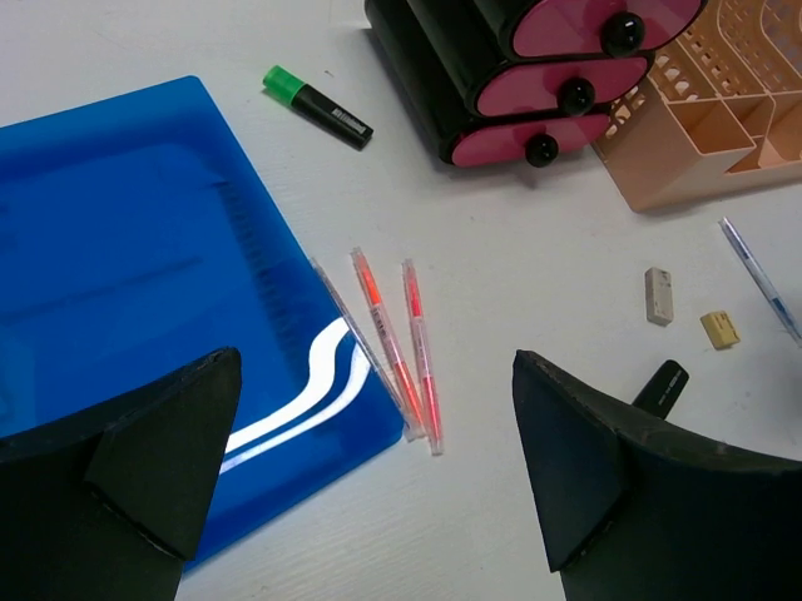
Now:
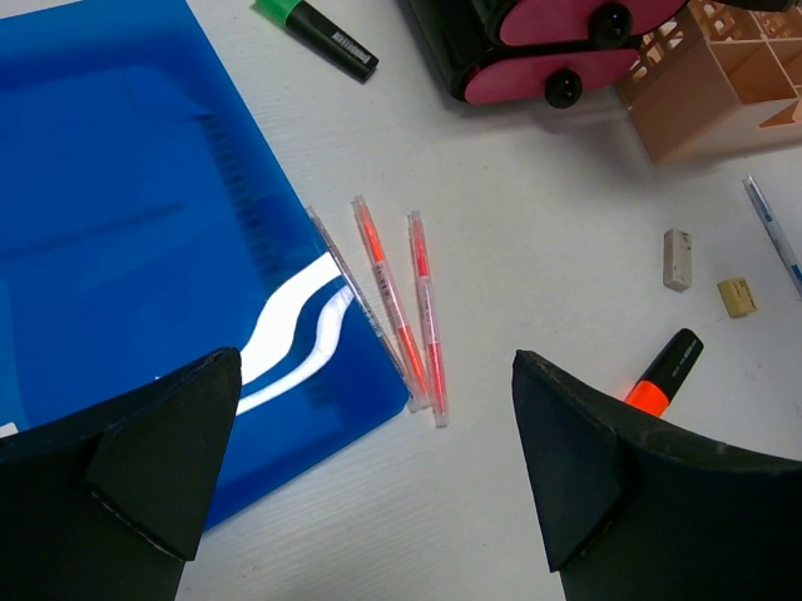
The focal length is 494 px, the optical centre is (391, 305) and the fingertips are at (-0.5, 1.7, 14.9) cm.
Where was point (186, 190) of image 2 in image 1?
[204, 247]
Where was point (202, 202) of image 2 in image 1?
[218, 256]
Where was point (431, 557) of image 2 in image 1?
[431, 580]
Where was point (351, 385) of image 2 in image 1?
[352, 415]
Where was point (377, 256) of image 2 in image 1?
[374, 300]
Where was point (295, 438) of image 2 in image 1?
[301, 466]
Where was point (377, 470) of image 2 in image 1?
[378, 495]
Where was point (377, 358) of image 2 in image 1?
[376, 391]
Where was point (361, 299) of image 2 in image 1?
[360, 338]
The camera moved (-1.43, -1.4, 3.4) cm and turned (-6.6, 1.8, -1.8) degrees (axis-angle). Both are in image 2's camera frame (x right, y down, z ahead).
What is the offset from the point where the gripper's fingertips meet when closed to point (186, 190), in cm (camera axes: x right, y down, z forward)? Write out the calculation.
Same point in image 1: (204, 247)
Lens distortion: small
Without the rotation = (204, 247) rotated by (6.6, -1.8, 1.8) degrees = (185, 181)
Parallax in y = 181 − 190 = -9 px, too small to triangulate
Depth ≈ 29.7 cm
Right of the camera ≈ -12.5 cm
Down from the camera ≈ -6.9 cm
Offset = (right, down, depth) − fingertips = (-12.5, -6.9, 29.7) − (-0.5, 1.7, 14.9) = (-12.0, -8.6, 14.8) cm
Between the fingers? no
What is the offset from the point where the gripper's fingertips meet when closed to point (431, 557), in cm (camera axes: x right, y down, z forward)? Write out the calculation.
Same point in image 1: (431, 580)
Lens distortion: small
Without the rotation = (431, 580) rotated by (6.6, -1.8, 1.8) degrees = (406, 510)
Parallax in y = 510 − 557 = -47 px
Pixels from centre = 510 − 305 = 205 px
Depth = (focal length × move down − pixels from centre × move ahead) ÷ parallax = (494 × (-1.4) − 205 × 3.4) ÷ (-47) = (-691.6 − 697) ÷ (-47) = -1388.6 ÷ (-47) = 29.5 cm
Right of the camera ≈ 2.4 cm
Down from the camera ≈ 15.2 cm
Offset = (right, down, depth) − fingertips = (2.4, 15.2, 29.5) − (-0.5, 1.7, 14.9) = (2.9, 13.5, 14.6) cm
Between the fingers? no
